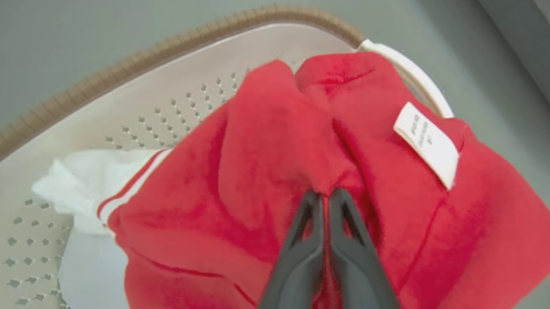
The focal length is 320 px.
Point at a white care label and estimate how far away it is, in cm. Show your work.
Pixel: (421, 134)
Opposite edges: (400, 110), (455, 171)
Size in the image = sqrt((455 - 400)^2 + (171 - 110)^2) = 82 px
Actual size: about 3.3 cm
Depth = focal length * actual size / size in the image = 320 * 3.3 / 82 = 12.9 cm
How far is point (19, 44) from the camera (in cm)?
30.9
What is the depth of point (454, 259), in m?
0.107
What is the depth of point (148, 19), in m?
0.346
